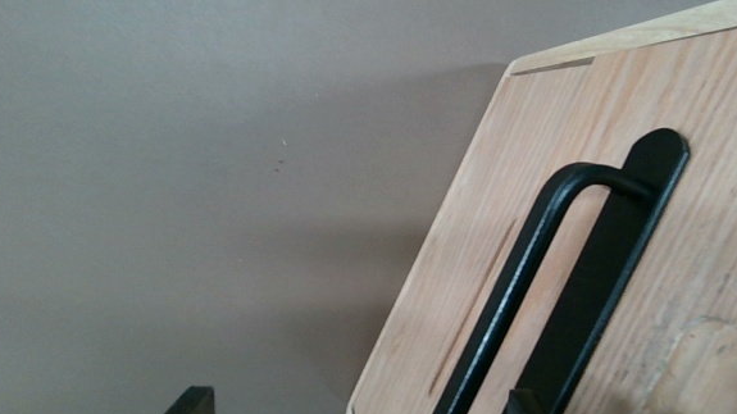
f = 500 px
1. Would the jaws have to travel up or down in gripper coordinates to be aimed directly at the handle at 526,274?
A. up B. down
A
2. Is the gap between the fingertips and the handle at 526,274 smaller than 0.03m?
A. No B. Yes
A
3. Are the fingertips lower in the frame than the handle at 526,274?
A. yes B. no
A
